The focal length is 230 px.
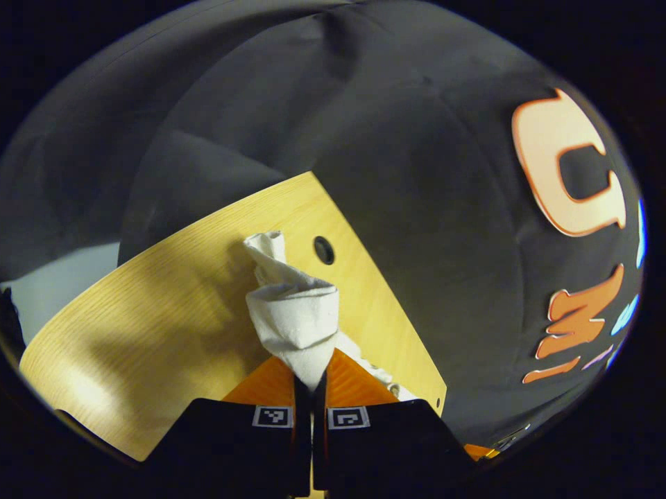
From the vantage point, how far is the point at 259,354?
0.204 m

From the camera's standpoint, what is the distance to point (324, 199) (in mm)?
456

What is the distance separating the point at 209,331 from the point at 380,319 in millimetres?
345

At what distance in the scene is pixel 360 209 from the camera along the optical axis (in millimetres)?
433

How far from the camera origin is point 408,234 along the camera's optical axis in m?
0.415

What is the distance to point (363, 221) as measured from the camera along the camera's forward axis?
44.5 centimetres

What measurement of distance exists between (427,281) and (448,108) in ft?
1.274

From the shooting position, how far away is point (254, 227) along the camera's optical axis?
0.287 meters

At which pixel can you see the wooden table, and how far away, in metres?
(159,312), 0.146 metres

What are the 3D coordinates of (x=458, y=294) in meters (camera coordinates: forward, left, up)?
(0.425, -0.280, -0.109)

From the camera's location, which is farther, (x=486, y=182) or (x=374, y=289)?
(x=374, y=289)

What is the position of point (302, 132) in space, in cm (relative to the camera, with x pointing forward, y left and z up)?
(32.4, 4.7, 22.6)

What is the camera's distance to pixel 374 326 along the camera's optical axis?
0.408m

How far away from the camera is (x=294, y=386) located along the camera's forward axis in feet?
0.277

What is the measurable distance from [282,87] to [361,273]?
1.337 feet

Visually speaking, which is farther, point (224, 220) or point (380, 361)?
point (380, 361)

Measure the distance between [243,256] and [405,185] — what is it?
30.0 centimetres
